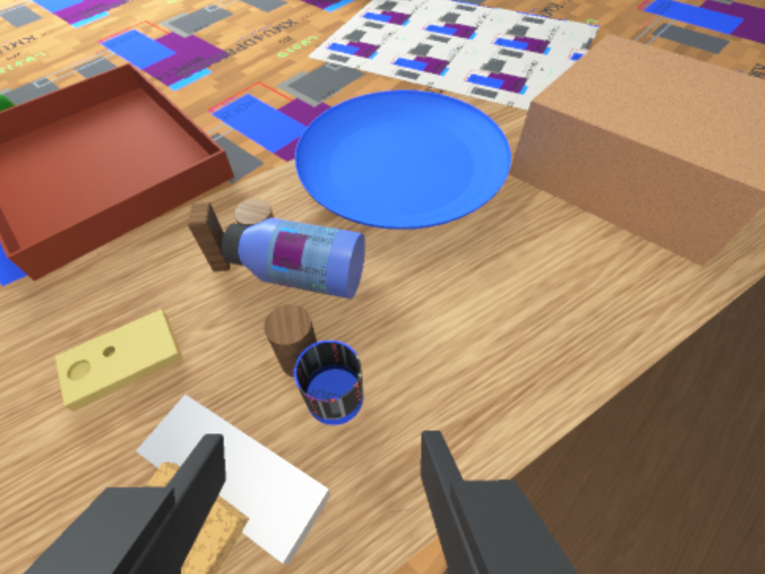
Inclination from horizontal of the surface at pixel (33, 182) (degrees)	0°
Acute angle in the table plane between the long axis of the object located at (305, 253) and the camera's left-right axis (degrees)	14°
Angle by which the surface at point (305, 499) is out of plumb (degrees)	90°
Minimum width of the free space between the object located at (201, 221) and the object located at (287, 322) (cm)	8.6 centimetres
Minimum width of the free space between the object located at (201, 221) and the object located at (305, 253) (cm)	0.6 centimetres
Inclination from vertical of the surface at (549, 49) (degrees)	90°
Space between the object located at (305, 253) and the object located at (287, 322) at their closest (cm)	3.1 centimetres
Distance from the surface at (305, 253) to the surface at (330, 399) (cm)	10.5 centimetres
